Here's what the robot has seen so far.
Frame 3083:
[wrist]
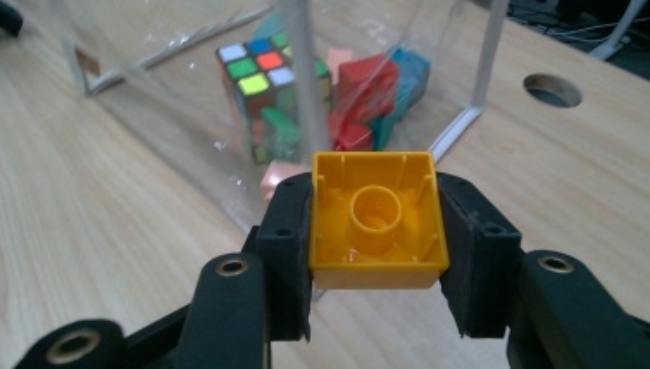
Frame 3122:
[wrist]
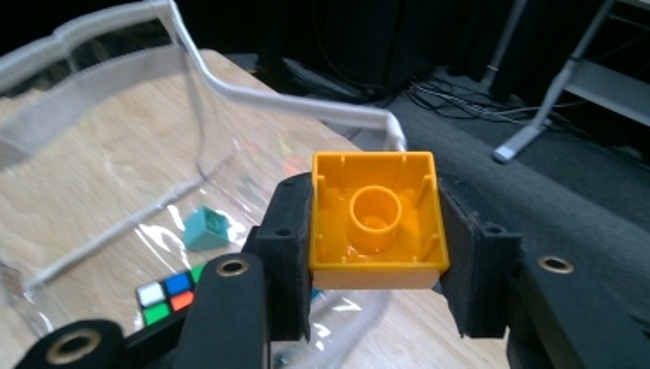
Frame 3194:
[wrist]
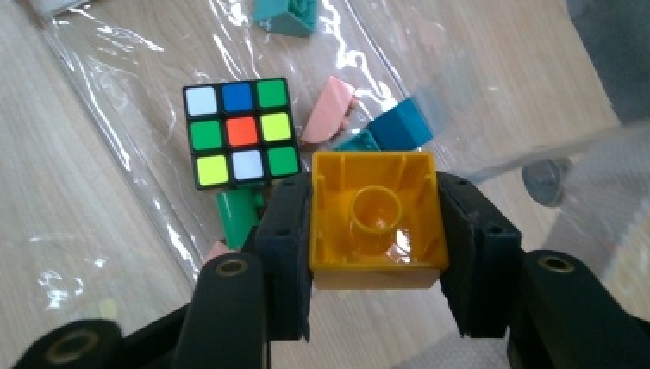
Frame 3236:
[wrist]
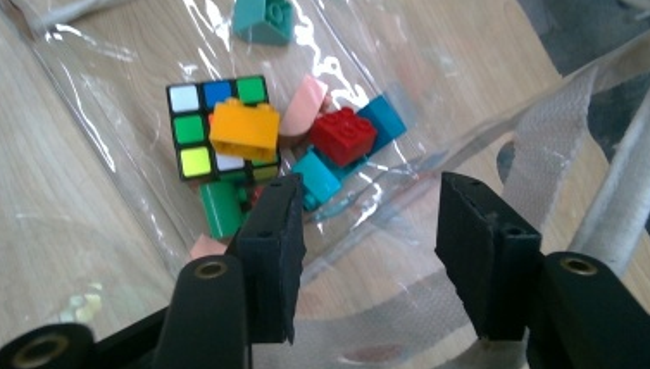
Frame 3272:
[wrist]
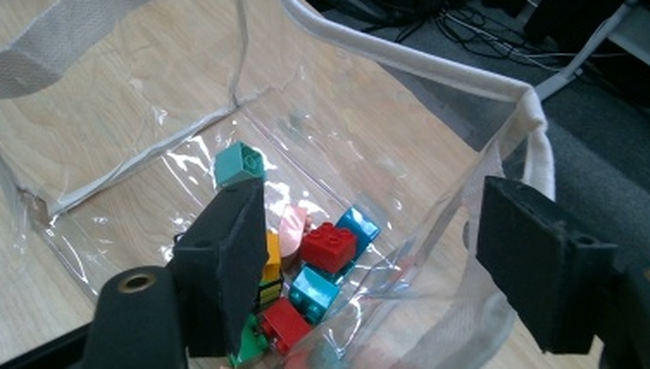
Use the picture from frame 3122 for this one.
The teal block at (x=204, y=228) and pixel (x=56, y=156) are 23 centimeters apart.
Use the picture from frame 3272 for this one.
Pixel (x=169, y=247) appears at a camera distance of 30 centimeters.
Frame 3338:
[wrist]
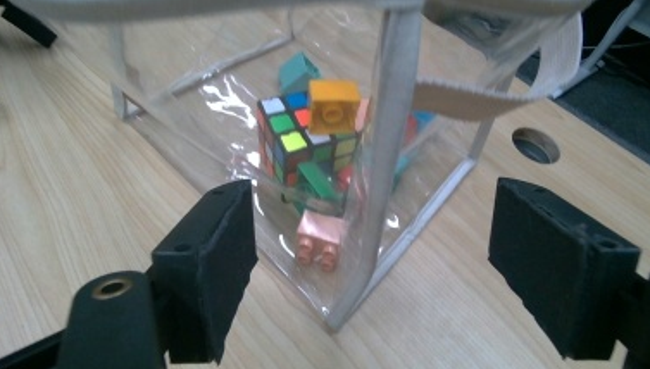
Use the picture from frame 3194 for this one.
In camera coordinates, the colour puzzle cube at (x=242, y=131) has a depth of 20 centimeters.
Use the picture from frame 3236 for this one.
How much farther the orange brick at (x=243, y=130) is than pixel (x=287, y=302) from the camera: 11 centimeters.
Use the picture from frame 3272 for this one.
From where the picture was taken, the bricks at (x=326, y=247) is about 28 centimeters away.
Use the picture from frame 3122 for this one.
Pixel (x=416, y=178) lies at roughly 10 centimeters from the camera.
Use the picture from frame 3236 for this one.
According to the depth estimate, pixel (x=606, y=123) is 112 centimeters from the camera.
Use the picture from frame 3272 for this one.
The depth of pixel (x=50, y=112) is 35 centimeters.
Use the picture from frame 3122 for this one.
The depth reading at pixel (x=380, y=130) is 20 centimeters.
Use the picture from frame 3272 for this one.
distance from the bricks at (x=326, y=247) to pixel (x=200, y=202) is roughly 12 centimeters
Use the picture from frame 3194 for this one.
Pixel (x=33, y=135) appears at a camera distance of 24 centimeters.
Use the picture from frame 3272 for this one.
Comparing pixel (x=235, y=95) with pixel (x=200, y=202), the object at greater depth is pixel (x=235, y=95).
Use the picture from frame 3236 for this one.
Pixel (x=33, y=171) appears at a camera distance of 25 centimeters.
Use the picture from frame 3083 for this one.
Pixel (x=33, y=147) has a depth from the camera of 26 centimeters.
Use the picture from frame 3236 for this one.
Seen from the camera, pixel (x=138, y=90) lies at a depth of 26 centimeters.
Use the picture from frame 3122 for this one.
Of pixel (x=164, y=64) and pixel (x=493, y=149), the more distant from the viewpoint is pixel (x=493, y=149).
